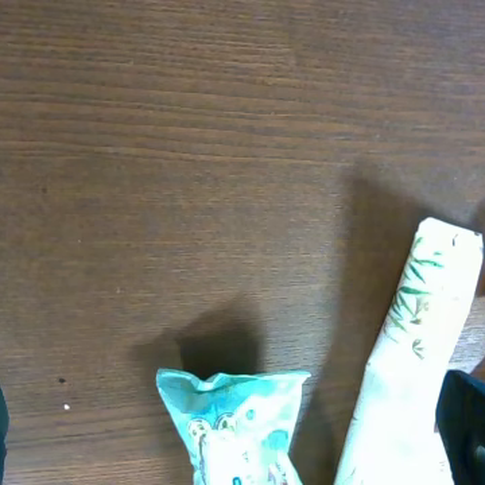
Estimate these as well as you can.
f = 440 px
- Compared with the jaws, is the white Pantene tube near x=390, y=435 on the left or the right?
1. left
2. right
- 2. right
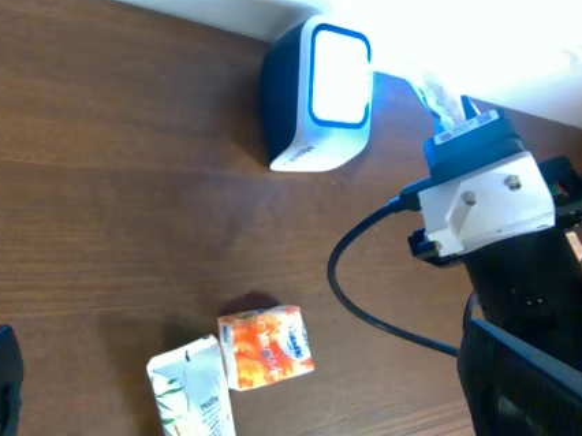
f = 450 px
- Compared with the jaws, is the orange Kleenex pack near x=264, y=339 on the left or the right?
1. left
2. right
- 2. right
